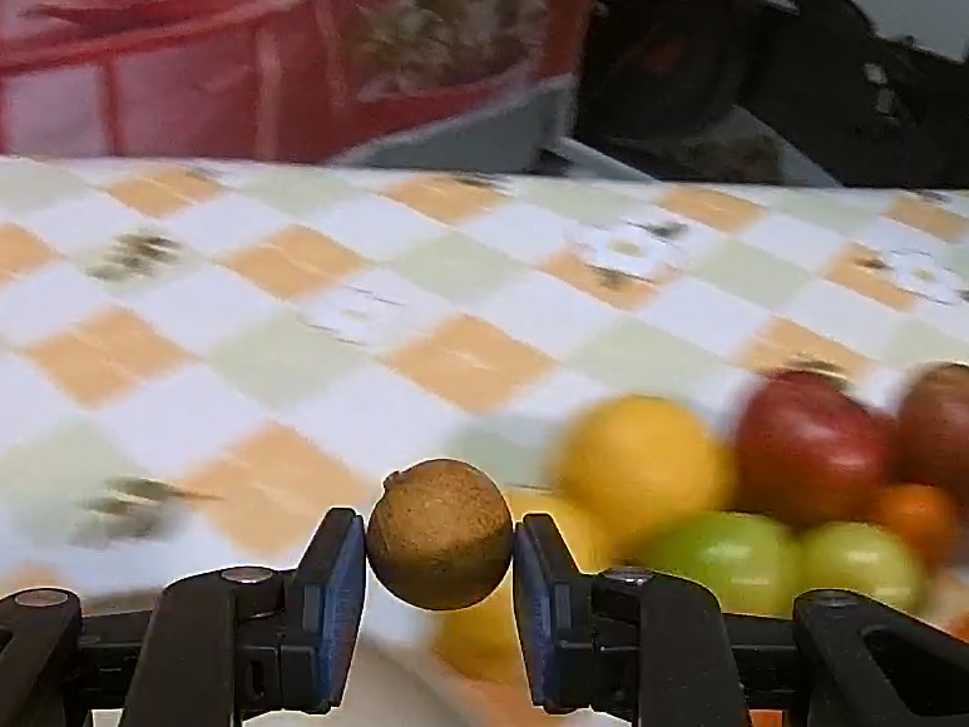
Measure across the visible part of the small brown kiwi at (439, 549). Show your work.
Actual size: about 2.5 cm
Edges: (439, 459), (439, 611)
Apparent size = 611 - 459 = 152 px
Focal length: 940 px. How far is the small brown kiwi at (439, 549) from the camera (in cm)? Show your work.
Distance from the camera = focal length * actual size / apparent size = 940 * 2.5 / 152 = 15.5 cm
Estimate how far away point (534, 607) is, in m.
0.120
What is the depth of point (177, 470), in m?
0.343
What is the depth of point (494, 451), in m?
0.363
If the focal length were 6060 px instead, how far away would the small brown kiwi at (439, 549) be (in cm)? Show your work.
Distance from the camera = focal length * actual size / apparent size = 6060 * 2.5 / 152 = 99.7 cm
